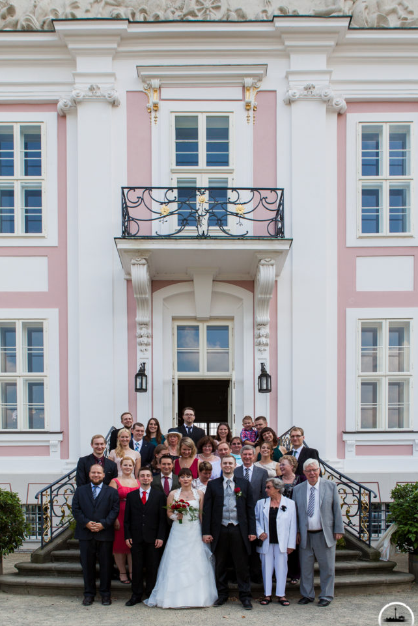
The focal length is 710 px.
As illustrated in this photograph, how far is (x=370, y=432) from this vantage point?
39.6 ft

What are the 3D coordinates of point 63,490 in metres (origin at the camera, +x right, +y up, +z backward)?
(-2.40, -2.94, -11.66)

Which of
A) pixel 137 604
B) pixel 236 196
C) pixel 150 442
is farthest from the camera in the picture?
pixel 236 196

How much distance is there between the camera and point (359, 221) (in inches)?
488

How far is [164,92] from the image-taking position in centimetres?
1242

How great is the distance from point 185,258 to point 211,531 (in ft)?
16.4

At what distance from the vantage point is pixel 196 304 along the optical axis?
1228 centimetres

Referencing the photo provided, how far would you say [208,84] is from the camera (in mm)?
12432

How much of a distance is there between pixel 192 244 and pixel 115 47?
13.0ft

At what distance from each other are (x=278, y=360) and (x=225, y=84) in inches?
193

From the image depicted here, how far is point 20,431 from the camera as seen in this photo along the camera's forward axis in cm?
1206

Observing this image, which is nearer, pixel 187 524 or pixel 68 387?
pixel 187 524

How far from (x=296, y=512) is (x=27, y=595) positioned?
339 centimetres

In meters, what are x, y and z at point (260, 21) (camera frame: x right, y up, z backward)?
(0.89, 4.99, -12.13)

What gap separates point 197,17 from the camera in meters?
12.5

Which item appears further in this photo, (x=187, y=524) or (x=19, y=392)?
(x=19, y=392)

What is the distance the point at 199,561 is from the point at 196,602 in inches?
16.9

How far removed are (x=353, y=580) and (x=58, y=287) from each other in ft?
22.5

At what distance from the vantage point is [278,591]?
787 cm

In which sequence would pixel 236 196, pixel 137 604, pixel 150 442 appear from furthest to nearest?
pixel 236 196
pixel 150 442
pixel 137 604

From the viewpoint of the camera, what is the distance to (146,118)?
12421 millimetres

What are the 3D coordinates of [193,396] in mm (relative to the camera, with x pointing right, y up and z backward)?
(-378, -1982, -16738)

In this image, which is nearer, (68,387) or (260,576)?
(260,576)
